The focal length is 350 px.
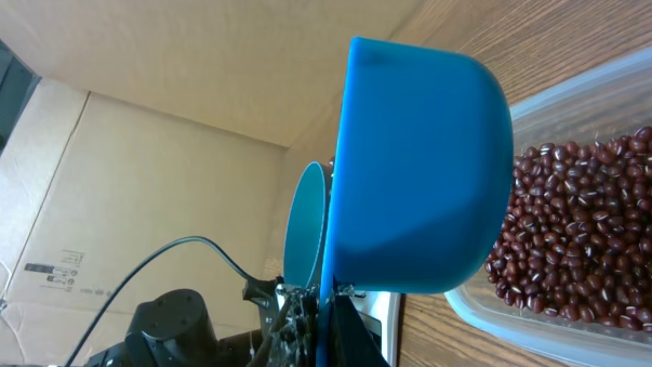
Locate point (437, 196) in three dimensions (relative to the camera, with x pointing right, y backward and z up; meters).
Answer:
(0.029, -0.090, -0.003)

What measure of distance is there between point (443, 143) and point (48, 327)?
4.489 ft

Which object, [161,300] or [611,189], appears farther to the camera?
[161,300]

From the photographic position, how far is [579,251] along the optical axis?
17.7 centimetres

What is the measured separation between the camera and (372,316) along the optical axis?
0.383 m

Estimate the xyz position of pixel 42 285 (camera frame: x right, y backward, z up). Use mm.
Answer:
(-864, -1068, -310)

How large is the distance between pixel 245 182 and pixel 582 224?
1.190 metres

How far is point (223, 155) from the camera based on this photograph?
128.0 cm

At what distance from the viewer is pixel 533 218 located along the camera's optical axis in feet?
0.648

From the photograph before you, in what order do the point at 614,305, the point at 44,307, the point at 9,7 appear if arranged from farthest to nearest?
the point at 44,307 > the point at 9,7 > the point at 614,305

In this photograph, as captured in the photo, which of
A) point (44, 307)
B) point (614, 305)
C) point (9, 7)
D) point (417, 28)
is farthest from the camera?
point (44, 307)

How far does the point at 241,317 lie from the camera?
1185mm

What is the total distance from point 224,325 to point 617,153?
1.207 metres

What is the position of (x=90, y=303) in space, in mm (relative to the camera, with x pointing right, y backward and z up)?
(-733, -1090, -373)

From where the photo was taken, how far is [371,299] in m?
0.394

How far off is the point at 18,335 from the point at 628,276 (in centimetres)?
142.2

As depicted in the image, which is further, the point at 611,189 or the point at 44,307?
the point at 44,307

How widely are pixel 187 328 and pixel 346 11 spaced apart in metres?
0.489

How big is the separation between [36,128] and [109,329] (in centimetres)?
69.4

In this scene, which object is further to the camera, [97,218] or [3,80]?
[3,80]

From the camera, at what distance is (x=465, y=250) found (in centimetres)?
9.3

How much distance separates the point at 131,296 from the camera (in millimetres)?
1110

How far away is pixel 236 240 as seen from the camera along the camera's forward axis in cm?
123.6
